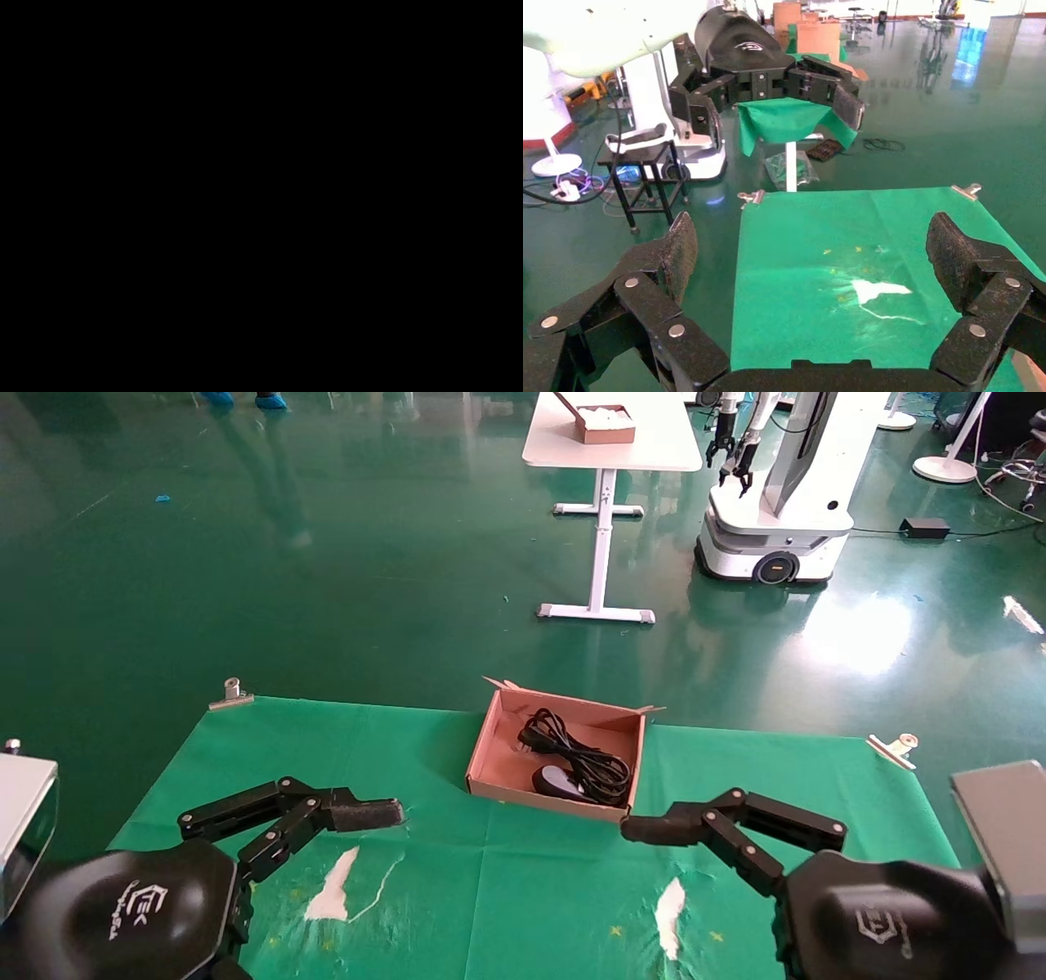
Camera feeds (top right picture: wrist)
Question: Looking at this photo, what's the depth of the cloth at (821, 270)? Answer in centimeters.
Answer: The cloth at (821, 270) sits about 68.4 centimeters away.

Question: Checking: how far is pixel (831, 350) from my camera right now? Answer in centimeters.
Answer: Depth: 54.1 centimeters.

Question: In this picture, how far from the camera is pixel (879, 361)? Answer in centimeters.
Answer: Its depth is about 51.9 centimeters.

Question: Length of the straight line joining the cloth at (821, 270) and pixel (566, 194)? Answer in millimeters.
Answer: roughly 2061 millimeters

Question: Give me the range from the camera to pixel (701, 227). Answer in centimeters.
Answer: That's 187.6 centimeters.

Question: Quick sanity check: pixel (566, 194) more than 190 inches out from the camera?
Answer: No

